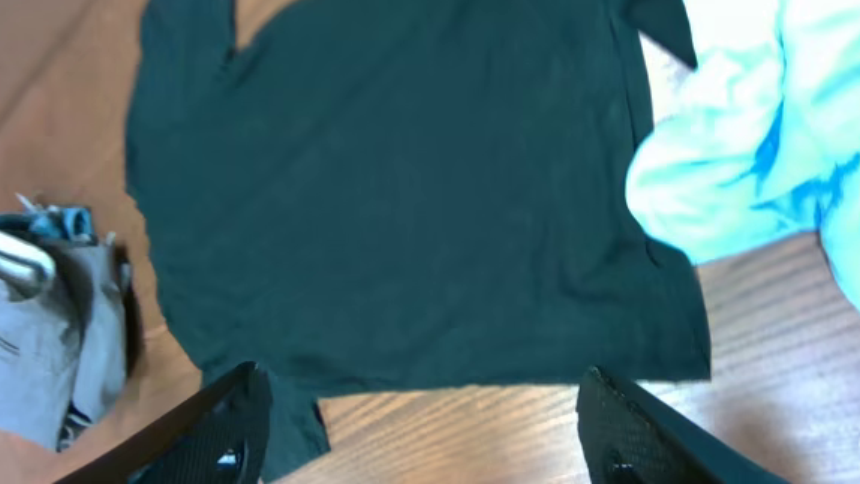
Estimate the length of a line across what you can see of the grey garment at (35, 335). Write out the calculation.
True size ≈ 23.9 cm
Endpoints: (34, 439), (37, 244)
Size in pixels = sqrt((37 - 34)^2 + (439 - 244)^2) = 195 px
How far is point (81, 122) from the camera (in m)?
0.613
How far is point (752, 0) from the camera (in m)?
0.271
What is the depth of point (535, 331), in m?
0.381
